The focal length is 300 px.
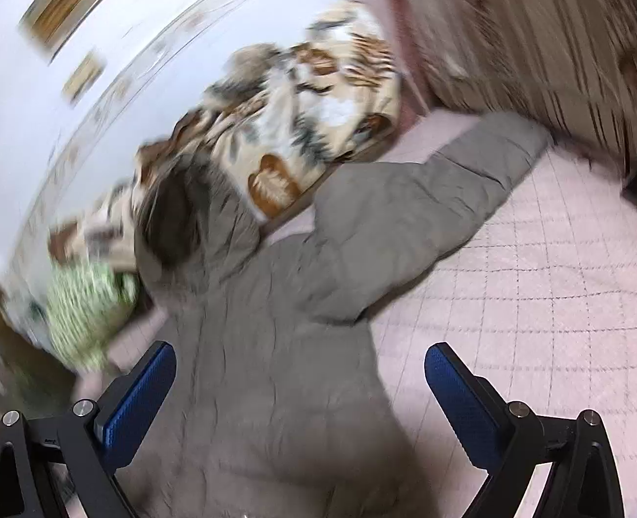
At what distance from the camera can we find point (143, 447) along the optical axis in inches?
13.59

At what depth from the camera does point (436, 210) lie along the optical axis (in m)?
0.331

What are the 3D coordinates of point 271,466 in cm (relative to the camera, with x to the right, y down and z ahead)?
(-4.1, 19.5, 23.2)

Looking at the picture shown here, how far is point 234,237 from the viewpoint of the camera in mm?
531

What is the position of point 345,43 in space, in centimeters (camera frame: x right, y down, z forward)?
(6.4, -45.7, 52.3)

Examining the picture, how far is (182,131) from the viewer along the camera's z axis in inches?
24.93

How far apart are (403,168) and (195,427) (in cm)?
44.7

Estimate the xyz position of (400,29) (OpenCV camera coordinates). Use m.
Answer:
(0.183, -0.483, 0.487)

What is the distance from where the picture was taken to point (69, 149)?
70.9 centimetres

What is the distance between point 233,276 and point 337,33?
569 mm

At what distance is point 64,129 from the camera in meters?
0.669

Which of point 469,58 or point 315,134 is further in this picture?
point 315,134

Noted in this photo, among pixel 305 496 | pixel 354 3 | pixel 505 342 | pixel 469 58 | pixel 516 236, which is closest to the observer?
pixel 305 496

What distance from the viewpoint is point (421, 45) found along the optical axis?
0.479 metres

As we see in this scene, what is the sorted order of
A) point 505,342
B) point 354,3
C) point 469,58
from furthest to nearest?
point 354,3
point 469,58
point 505,342

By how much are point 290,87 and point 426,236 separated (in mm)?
463

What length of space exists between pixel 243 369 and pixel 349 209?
0.238 m

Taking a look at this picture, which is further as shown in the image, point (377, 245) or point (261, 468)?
point (377, 245)

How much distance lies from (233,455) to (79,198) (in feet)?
3.350

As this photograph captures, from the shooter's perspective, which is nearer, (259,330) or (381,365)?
(381,365)

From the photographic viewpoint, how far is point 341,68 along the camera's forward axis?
55.0 centimetres

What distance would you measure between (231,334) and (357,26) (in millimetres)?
657

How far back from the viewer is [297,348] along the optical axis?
12.92 inches
